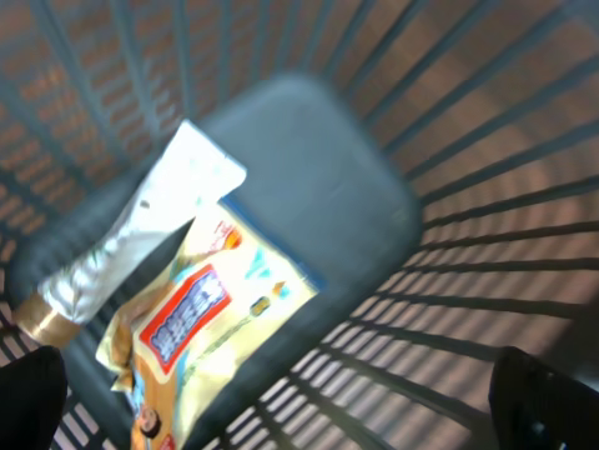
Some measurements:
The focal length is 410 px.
**Camera-wise, the spot at [570, 185] or the spot at [558, 339], which is closer?**
The spot at [558, 339].

**From where this photo was taken, how far away is the spot at [543, 131]?**
28.8 cm.

**What depth would a depth sensor at the camera report for the spot at [572, 136]?**
27.4 cm.

**Which of the spot at [96, 330] or the spot at [562, 121] is the shorter distance from the camera?**
The spot at [562, 121].

**Tell me the distance from the viewpoint to the spot at [167, 56].**
27.1 cm.

